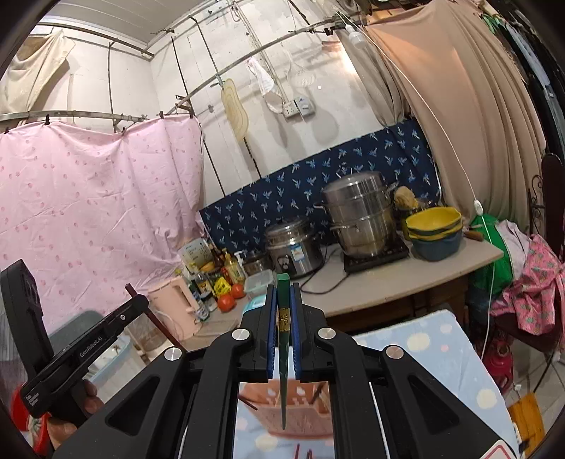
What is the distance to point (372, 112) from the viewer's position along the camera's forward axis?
1.062m

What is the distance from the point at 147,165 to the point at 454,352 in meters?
1.499

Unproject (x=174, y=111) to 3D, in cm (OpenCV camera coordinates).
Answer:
(-73.5, -85.0, 115.8)

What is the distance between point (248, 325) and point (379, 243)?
0.833 m

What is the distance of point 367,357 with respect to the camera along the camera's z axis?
7.1cm

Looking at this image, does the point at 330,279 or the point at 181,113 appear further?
the point at 181,113

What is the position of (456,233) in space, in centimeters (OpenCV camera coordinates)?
(60.7, -1.4, 59.5)

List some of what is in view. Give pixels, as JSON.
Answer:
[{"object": "green chopstick", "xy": [283, 335]}]

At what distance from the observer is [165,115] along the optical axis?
1068mm

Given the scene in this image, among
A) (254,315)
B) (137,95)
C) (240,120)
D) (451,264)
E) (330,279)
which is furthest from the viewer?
(137,95)

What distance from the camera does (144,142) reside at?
98.8cm

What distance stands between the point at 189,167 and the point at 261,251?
718mm

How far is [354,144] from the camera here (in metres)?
1.039

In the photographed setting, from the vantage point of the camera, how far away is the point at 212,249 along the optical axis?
1250 mm

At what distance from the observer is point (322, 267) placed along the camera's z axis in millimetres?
1053

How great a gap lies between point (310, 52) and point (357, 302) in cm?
142.4

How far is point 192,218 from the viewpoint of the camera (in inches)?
51.17

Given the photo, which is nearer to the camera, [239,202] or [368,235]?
[368,235]
